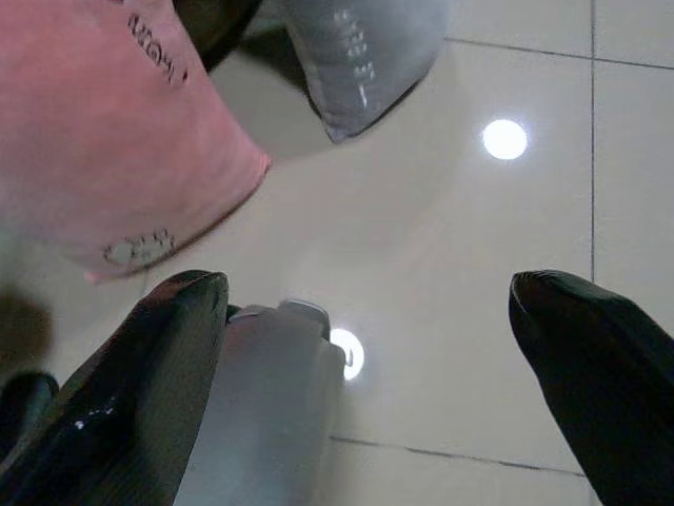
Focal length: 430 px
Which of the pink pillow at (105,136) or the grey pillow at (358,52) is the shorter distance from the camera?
The pink pillow.
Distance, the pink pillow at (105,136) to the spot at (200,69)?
Approximately 11.3 cm.
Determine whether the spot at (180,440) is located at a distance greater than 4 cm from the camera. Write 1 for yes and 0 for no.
1
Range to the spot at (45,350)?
Approximately 51.8 cm.
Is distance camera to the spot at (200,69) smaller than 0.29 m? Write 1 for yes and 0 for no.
0
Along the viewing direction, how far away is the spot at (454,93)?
Approximately 61.6 cm.
